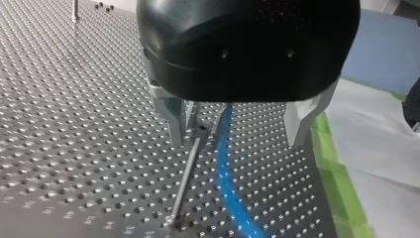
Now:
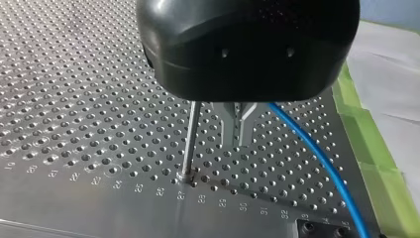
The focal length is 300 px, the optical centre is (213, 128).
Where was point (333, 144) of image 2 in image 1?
[312, 196]
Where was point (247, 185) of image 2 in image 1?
[231, 233]
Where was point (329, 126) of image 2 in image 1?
[309, 178]
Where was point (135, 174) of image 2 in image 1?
[126, 215]
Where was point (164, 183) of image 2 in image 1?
[153, 227]
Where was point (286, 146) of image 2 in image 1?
[269, 196]
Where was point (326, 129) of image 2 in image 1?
[306, 181]
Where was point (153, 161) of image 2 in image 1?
[143, 203]
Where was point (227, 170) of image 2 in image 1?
[214, 216]
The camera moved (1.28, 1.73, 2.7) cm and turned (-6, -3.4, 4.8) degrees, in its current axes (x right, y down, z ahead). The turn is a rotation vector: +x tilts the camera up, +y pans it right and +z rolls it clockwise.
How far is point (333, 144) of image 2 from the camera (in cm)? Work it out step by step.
Match in image 1: (312, 196)
Lens distortion: small
With the camera's turn undone = (312, 196) rotated by (6, 3.4, -4.8) degrees = (334, 156)
Parallax in y = 156 - 144 = 12 px
Pixels from centre = 156 - 128 = 28 px
Depth = (focal length · move down - pixels from centre · move ahead) / parallax = (300 · 1.73 - 28 · 2.7) / 12 = (519 - 75.6) / 12 = 443.4 / 12 = 36.9 cm
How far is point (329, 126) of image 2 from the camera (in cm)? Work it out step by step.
Match in image 1: (309, 178)
Lens distortion: small
With the camera's turn undone = (309, 178) rotated by (6, 3.4, -4.8) degrees = (330, 138)
Parallax in y = 138 - 126 = 12 px
Pixels from centre = 138 - 128 = 10 px
Depth = (focal length · move down - pixels from centre · move ahead) / parallax = (300 · 1.73 - 10 · 2.7) / 12 = (519 - 27) / 12 = 492 / 12 = 41.0 cm
